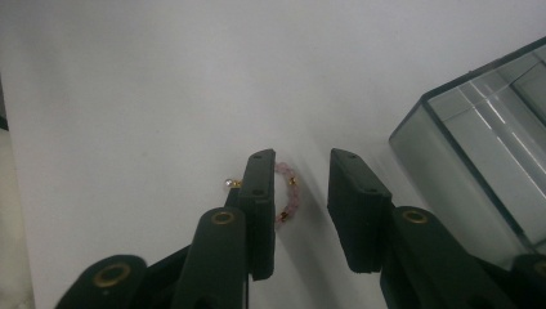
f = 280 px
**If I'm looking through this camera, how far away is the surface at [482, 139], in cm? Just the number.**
12.1

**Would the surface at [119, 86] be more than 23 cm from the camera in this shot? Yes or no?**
No

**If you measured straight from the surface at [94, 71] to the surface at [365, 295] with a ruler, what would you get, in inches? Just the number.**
6.5

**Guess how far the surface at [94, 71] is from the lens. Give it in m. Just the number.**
0.144

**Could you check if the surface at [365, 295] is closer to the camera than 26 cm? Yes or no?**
Yes

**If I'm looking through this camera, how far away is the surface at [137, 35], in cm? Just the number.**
15.0

